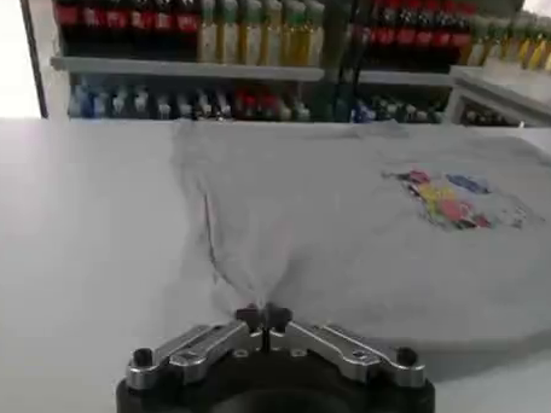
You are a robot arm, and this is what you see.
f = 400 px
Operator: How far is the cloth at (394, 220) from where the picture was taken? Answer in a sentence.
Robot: Relative to the camera, the cloth at (394, 220) sits at a depth of 0.441 meters.
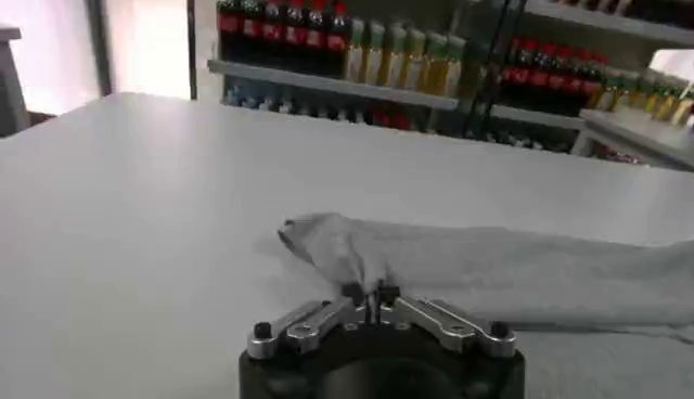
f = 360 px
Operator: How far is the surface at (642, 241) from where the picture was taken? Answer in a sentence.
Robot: Relative to the camera, the surface at (642, 241) sits at a depth of 0.378 meters.
